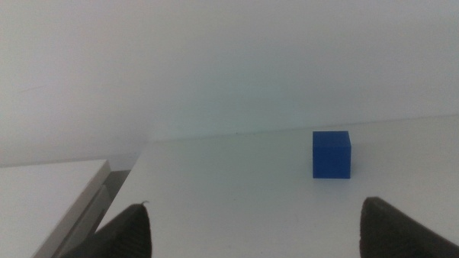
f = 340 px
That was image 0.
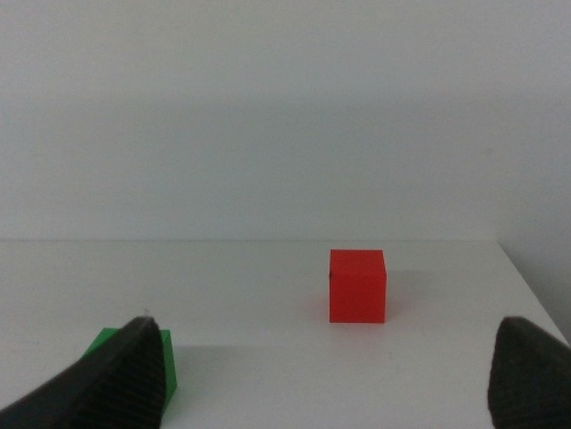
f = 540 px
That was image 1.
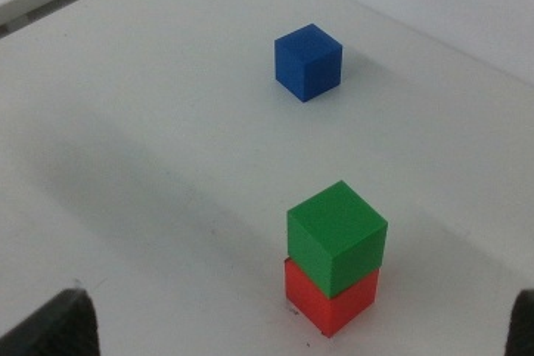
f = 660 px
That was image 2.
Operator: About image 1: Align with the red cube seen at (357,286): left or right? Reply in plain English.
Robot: I'd say right.
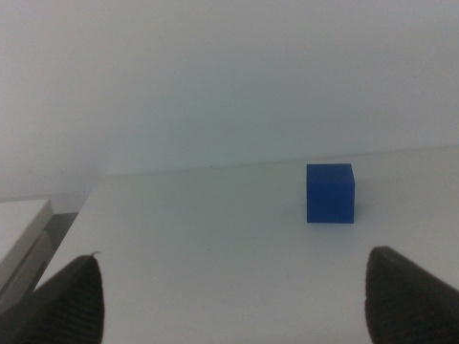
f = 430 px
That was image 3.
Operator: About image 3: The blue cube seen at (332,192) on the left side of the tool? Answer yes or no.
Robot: No.
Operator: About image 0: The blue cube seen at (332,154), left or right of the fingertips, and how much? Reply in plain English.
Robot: That's 116 millimetres right.
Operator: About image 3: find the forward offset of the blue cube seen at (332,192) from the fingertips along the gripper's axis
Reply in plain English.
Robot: About 327 millimetres.
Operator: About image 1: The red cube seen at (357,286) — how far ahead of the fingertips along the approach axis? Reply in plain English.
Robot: Close to 318 millimetres.
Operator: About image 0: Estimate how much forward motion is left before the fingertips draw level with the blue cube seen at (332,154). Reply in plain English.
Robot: About 327 millimetres, forward only.
